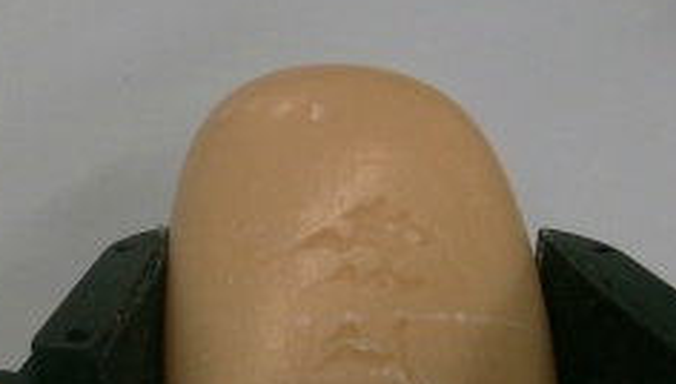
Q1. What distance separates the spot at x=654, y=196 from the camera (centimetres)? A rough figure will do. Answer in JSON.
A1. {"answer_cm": 19}

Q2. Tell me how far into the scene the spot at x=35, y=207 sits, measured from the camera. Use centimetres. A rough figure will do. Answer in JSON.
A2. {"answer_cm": 16}

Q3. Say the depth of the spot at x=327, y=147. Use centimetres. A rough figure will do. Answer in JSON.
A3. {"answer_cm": 9}

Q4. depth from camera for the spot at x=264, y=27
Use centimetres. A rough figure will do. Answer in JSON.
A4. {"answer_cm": 20}

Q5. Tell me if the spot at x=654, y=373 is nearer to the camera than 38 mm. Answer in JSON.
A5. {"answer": false}

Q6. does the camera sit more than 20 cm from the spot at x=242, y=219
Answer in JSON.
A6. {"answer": false}

